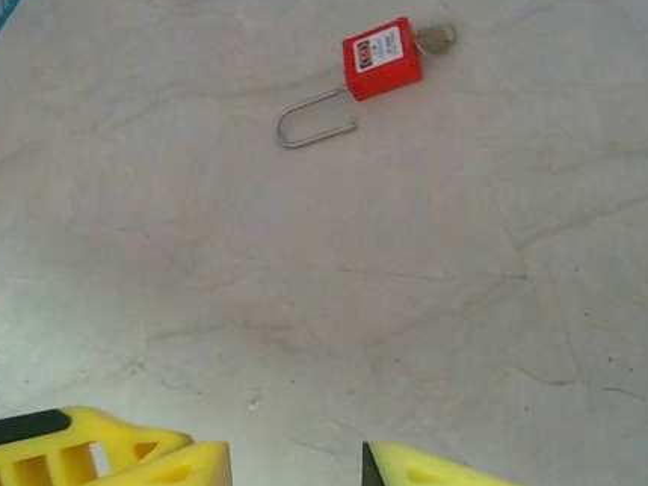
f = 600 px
What's the camera's distance to pixel column 402, row 193 in metres? I'd say 0.35 metres.
When you look at this picture and think about how far things are from the camera, which would you say is nearer, pixel column 177, row 388 or pixel column 50, row 482? Pixel column 50, row 482 is closer to the camera.
please estimate depth for pixel column 98, row 231
[metres] About 0.44 metres.
From where this photo was taken, how far away is pixel column 348, row 147 in metres? It's about 0.38 metres away.
